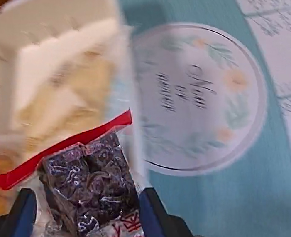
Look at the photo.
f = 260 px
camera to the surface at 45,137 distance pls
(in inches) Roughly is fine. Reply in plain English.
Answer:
Roughly 8 inches.
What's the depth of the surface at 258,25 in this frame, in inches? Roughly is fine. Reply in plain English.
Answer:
I'd estimate 13 inches.
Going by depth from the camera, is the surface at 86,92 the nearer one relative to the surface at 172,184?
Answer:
yes
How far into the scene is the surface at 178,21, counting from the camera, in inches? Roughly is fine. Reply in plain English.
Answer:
The camera is 14 inches from the surface at 178,21.
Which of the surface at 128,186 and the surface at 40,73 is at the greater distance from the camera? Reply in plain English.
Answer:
The surface at 40,73 is farther.
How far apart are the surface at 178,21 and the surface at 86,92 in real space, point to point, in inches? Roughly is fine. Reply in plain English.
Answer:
Roughly 8 inches.
